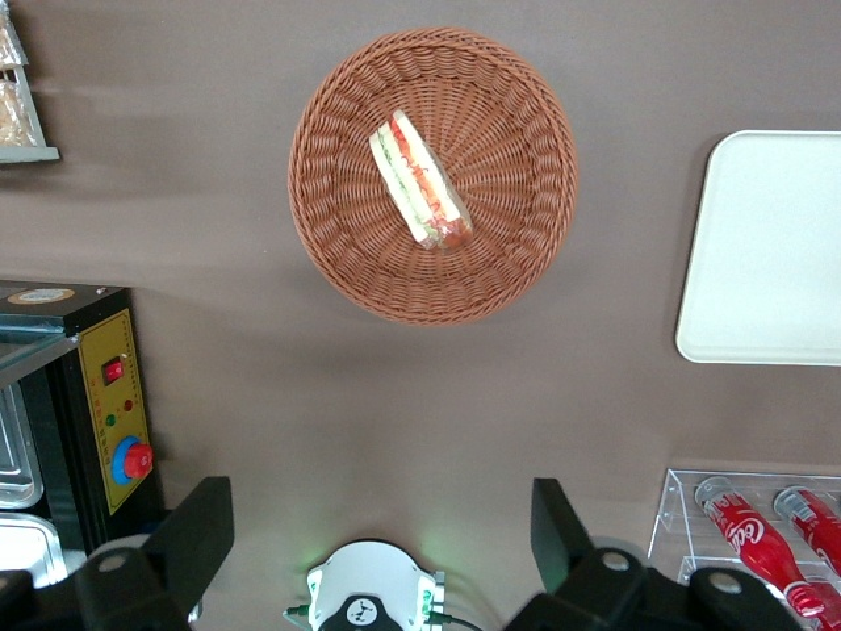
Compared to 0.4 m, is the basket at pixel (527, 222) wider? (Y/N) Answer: N.
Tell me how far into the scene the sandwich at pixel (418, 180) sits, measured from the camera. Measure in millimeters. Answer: 473 mm.
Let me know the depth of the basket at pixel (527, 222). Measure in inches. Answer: 21.9 in.
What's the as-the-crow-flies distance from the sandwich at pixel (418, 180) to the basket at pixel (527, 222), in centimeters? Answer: 14.6 cm.
